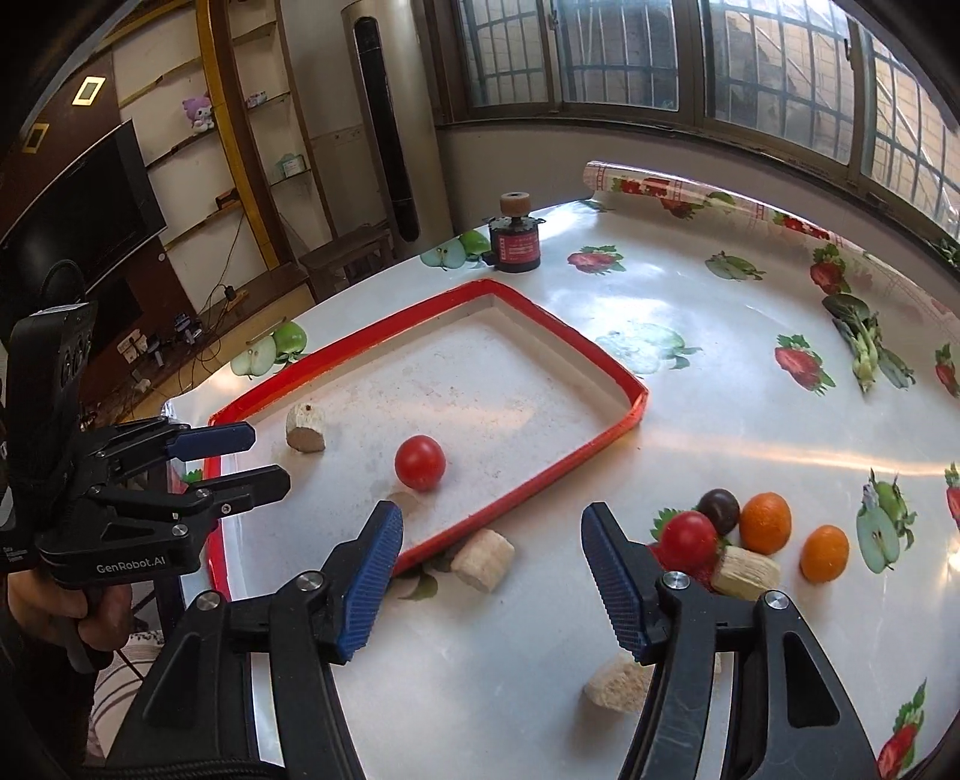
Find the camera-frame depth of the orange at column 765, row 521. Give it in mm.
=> 154 mm
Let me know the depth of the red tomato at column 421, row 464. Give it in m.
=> 0.211 m
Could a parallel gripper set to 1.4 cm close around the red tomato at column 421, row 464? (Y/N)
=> N
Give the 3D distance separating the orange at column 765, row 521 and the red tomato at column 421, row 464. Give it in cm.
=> 20.1 cm
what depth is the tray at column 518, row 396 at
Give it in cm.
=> 27.0 cm
